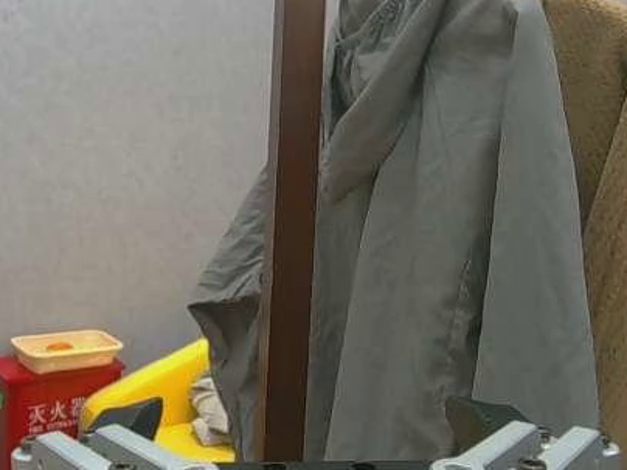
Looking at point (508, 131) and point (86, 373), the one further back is point (86, 373).
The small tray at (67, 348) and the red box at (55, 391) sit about 0.15 meters from each other.
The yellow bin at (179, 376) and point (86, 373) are 0.27 meters apart.
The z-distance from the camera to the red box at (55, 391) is 1.67 meters.
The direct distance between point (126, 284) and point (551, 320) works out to 1.89 meters.
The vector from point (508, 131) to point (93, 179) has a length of 1.81 meters.
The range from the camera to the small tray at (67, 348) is 1.78 meters.
